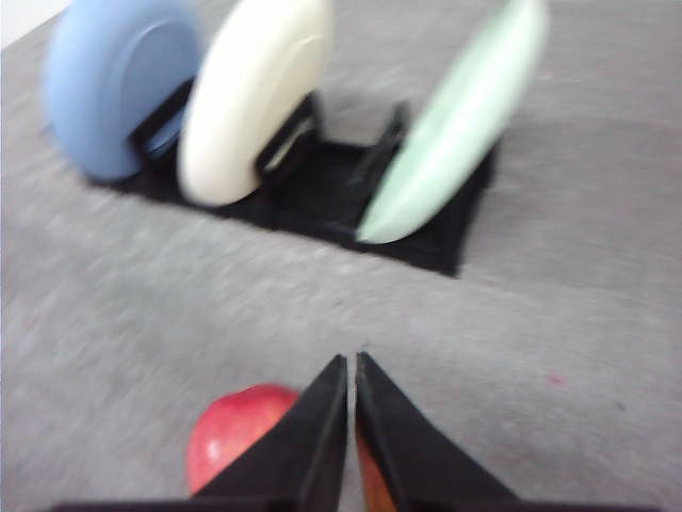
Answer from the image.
Input: white plate visible? True or false?
Output: True
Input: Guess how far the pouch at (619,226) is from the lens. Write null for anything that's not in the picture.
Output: null
Input: How far is point (48,332) from where the picture was taken?
Output: ~430 mm
